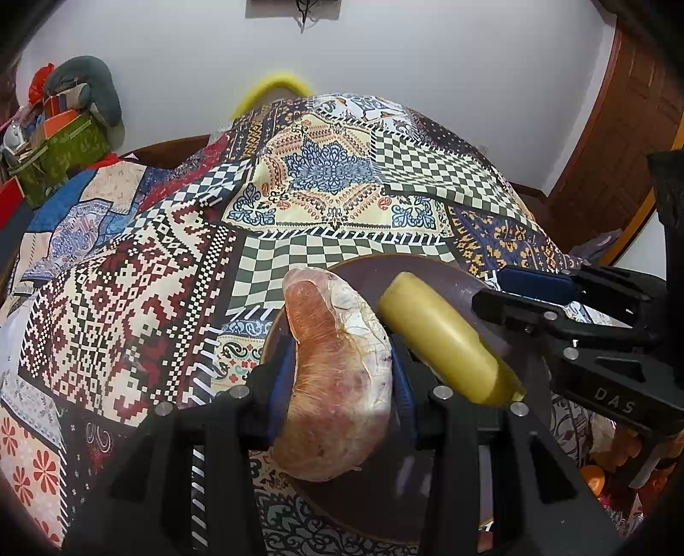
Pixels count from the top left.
Query: Locate a curved reddish-brown fruit slice and estimate the distance from the camera (millimeters). Don't guess: give "unknown" if it isn't shown.
Result: (337, 377), 98 mm
Query: What depth would a depth sensor at the camera report for the point at (319, 306) (millimeters)? Reply in plain English.
Result: Looks like 117 mm.
Query: How far from the camera would you say the point at (493, 233) is (millimeters)? Reply in plain English.
Result: Roughly 289 mm from the viewpoint.
Query: What's the depth to the cylinder (millimeters)? Reply in plain English. Don't guess: give "unknown" if it isn't shown.
Result: It's about 139 mm away.
Query: Which is the far one, the point at (305, 318) or the dark purple plate @ (432, 269)? Reply in plain English. Don't guess: give "unknown" if it isn't shown.
Result: Farther: the dark purple plate @ (432, 269)
Query: Does the photo show a patchwork quilt? True or false?
Result: true
